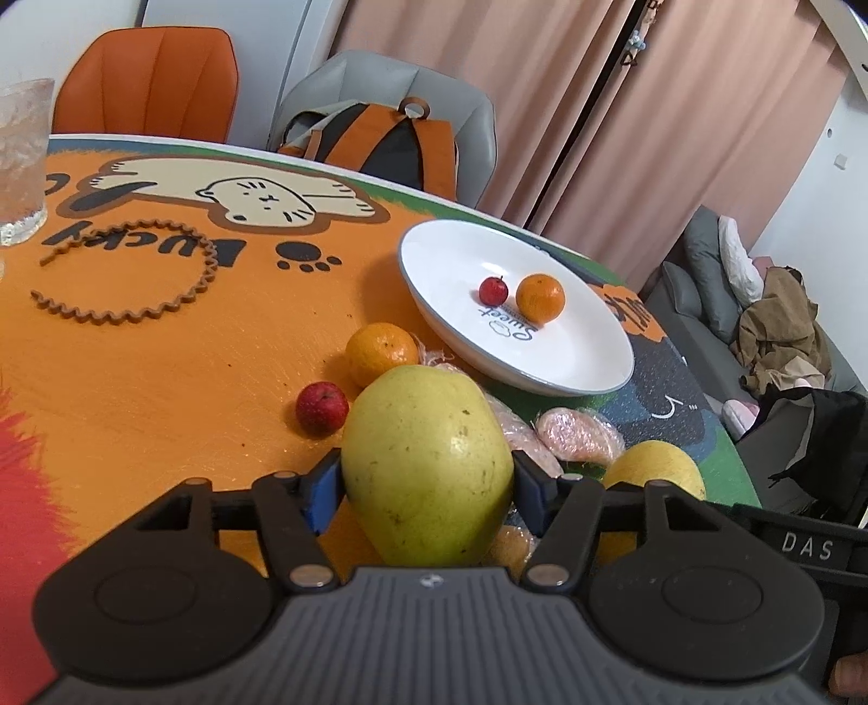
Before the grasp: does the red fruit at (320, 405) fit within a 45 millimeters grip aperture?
Yep
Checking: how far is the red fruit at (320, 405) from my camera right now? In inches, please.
7.3 inches
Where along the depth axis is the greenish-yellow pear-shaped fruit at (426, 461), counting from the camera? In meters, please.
0.115 meters
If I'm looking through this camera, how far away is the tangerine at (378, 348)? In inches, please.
8.2 inches
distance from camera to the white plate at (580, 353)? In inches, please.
12.9 inches
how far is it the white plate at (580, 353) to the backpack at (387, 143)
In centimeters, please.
57.2 centimeters
